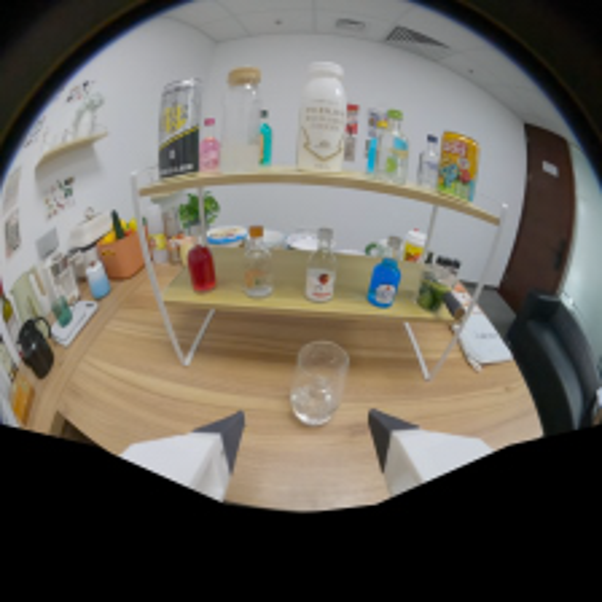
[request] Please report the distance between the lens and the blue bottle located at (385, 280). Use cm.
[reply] 29.4 cm
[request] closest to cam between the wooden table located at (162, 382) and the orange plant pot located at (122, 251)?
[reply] the wooden table
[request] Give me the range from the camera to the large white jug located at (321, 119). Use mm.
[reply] 184 mm
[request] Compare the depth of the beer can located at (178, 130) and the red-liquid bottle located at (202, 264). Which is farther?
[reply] the red-liquid bottle
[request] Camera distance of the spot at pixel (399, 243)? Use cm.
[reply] 27.4 cm
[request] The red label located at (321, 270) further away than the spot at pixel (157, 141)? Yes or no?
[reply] no
